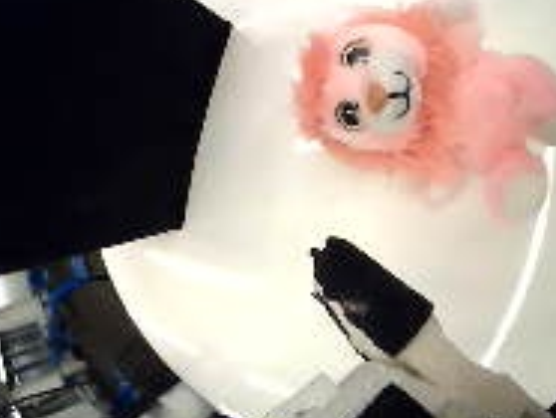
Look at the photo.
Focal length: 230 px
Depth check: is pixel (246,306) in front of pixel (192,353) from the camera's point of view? Yes.
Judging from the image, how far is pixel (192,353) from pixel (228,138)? 35.3cm.
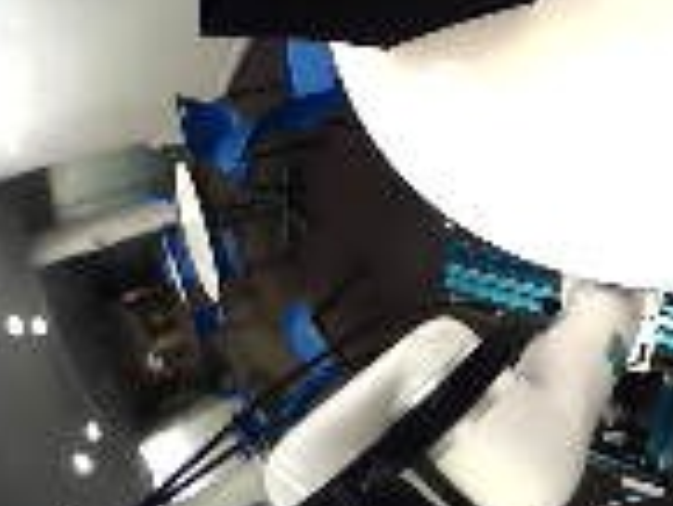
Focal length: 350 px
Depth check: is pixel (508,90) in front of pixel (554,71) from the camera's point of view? No.
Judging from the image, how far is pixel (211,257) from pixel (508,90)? 201.3cm.
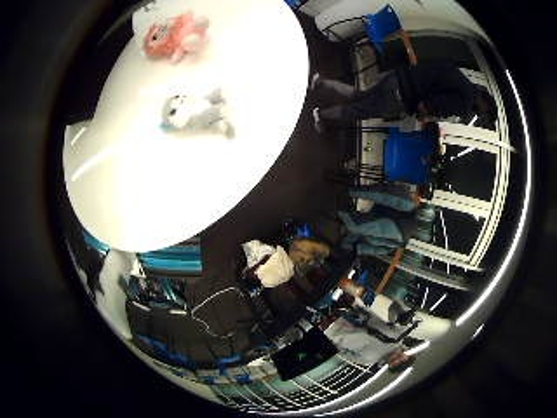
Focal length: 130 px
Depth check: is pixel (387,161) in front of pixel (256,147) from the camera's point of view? No.
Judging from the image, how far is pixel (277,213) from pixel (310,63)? 174.1cm.
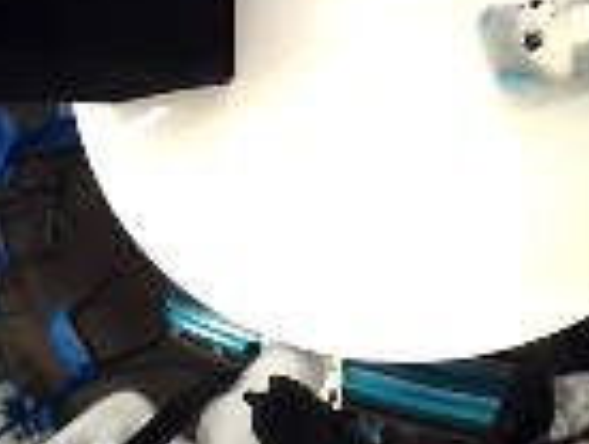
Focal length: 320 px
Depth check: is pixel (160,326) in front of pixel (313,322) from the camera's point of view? No.
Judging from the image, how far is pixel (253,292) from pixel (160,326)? 178.8cm.
